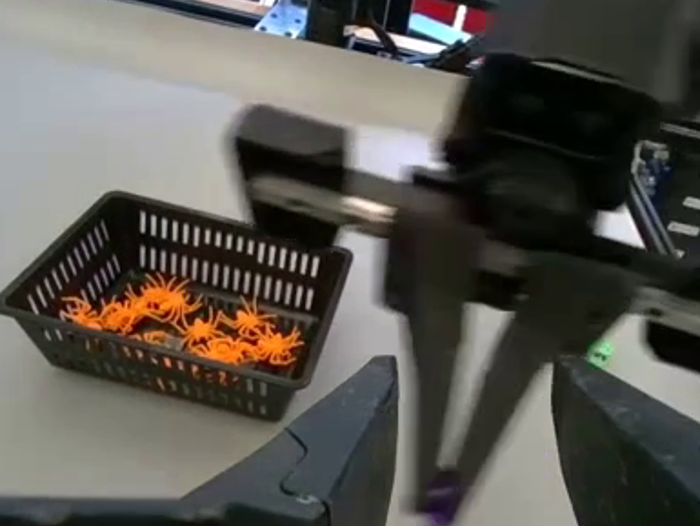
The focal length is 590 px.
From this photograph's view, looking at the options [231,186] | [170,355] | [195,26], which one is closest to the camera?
[170,355]

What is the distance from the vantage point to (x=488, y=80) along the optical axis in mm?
157

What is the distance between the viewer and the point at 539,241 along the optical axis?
0.519ft

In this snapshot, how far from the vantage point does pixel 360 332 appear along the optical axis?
1.254 ft

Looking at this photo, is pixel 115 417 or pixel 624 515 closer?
pixel 624 515

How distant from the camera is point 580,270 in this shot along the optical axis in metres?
0.153

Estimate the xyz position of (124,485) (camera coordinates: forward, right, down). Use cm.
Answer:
(28.1, -10.5, 10.4)

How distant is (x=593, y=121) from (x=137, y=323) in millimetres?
281

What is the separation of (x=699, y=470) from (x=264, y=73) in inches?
25.45

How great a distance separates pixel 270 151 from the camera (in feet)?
0.564

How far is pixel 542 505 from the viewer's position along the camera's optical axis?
303 millimetres

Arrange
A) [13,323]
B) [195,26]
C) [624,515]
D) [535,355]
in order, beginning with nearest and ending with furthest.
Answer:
[624,515], [535,355], [13,323], [195,26]

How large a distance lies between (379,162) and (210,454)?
334 millimetres

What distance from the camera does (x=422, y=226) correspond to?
0.539 ft

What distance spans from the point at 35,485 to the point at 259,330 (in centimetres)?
13.6

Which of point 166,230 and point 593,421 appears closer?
point 593,421

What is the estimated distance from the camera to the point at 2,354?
32.9 cm

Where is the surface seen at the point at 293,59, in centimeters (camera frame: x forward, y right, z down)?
(65.8, -6.0, -22.3)

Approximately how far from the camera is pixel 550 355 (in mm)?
156

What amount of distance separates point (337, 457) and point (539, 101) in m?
0.122

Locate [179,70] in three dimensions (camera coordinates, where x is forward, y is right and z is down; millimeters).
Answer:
(634, -176, -200)

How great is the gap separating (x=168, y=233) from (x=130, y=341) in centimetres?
9.8

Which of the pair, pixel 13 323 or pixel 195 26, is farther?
pixel 195 26
